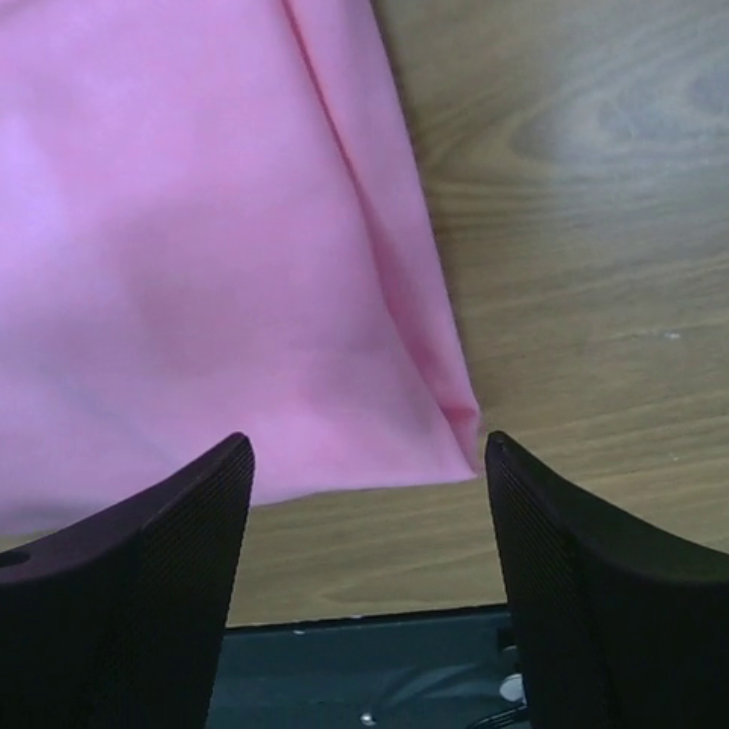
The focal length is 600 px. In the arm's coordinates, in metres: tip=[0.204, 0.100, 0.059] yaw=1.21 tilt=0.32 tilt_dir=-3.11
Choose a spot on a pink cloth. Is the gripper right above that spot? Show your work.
Pink cloth: pixel (167, 249)
Going straight down, the gripper lands at: (384, 368)
Offset right in the image ≈ -0.059 m
Offset up in the image ≈ 0.037 m
Image right, in the arm's axes = (cos(yaw), sin(yaw)) = (cos(1.21), sin(1.21)) = (0.353, 0.936)
Image up, in the arm's axes = (-sin(yaw), cos(yaw)) = (-0.936, 0.353)
Move = offset right * image right + offset up * image up = -0.059 * (0.353, 0.936) + 0.037 * (-0.936, 0.353) = (-0.055, -0.042) m
Goal = tip + move = (0.204, 0.100) + (-0.055, -0.042) = (0.149, 0.058) m
Length of the move = sqrt((-0.055)^2 + (-0.042)^2) = 0.069 m
Lined up (within 0.02 m)? 0.069 >= 0.02, so no
